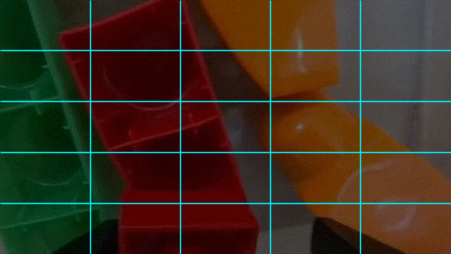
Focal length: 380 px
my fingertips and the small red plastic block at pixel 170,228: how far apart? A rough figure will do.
Roughly 31mm.

